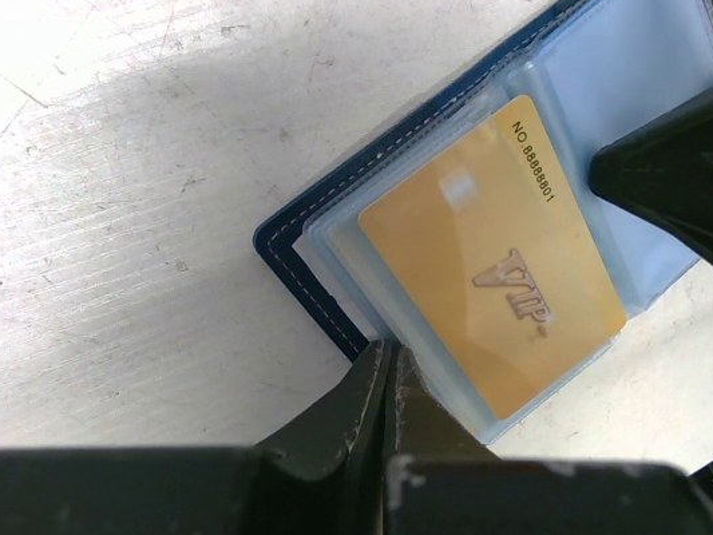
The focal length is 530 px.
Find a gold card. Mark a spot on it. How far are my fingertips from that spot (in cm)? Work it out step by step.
Where the fingertips would meet: pixel (390, 356), depth ≈ 14.9 cm
Gold card: pixel (483, 236), depth ≈ 14.1 cm
Forward = object depth - fingertip depth = 14.1 - 14.9 = -0.8 cm
Right of the fingertips ≈ 2.5 cm
Down from the fingertips ≈ -3.3 cm
Total distance = √(forward² + right² + down²) = √((-0.8)² + 2.5² + (-3.3)²) = 4.2 cm
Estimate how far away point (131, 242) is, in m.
0.12
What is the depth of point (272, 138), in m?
0.12
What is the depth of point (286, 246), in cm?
13.1
